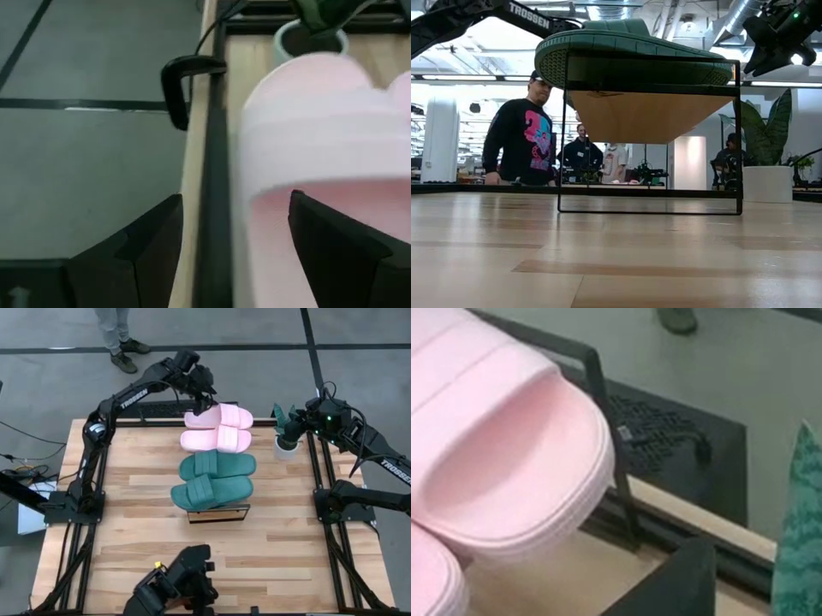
1. Based on this photo, what's the distance between pixel <714, 356> and the plant leaf at <815, 586>? Reply in plain English.
Going straight from pixel <714, 356> to the plant leaf at <815, 586> covers 1.69 metres.
2. distance camera the plant leaf at <815, 586>
Reply in plain English.
The distance between the camera and the plant leaf at <815, 586> comes out to 0.22 metres.
3. Depth check: which is nearer the camera, pixel <491, 548> or pixel <681, 375>? Reply in plain English.
In the comparison between pixel <491, 548> and pixel <681, 375>, the closer to the camera is pixel <491, 548>.
4. Please report the distance between the lens and pixel <739, 311>. Reply in plain English.
The camera sees pixel <739, 311> at a depth of 1.98 metres.
